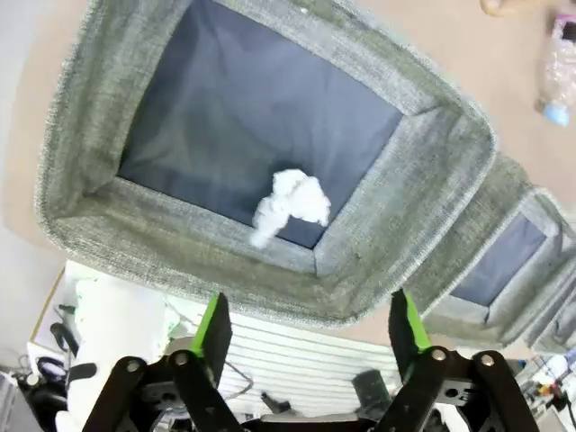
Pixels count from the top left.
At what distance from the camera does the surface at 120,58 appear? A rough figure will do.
The camera is 20 centimeters from the surface at 120,58.
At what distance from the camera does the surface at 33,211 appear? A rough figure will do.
The camera is 26 centimeters from the surface at 33,211.
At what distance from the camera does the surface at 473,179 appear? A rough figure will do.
The camera is 22 centimeters from the surface at 473,179.
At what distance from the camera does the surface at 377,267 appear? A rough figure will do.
The camera is 29 centimeters from the surface at 377,267.
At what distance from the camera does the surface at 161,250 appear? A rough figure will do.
The camera is 25 centimeters from the surface at 161,250.
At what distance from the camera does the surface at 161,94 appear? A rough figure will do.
The camera is 23 centimeters from the surface at 161,94.
